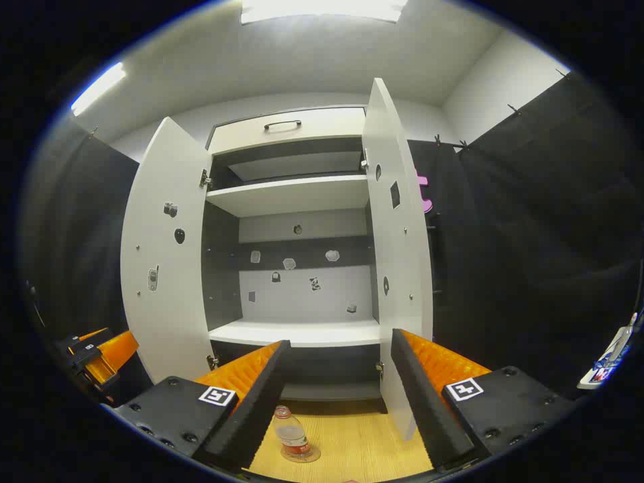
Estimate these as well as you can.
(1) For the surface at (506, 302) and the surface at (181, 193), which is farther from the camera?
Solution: the surface at (506, 302)
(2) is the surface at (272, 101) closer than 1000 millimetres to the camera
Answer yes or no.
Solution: no
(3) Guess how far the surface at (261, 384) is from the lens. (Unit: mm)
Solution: ~83 millimetres
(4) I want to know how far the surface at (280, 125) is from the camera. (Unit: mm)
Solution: ~575 millimetres
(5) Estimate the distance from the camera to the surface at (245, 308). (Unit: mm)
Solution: ~774 millimetres
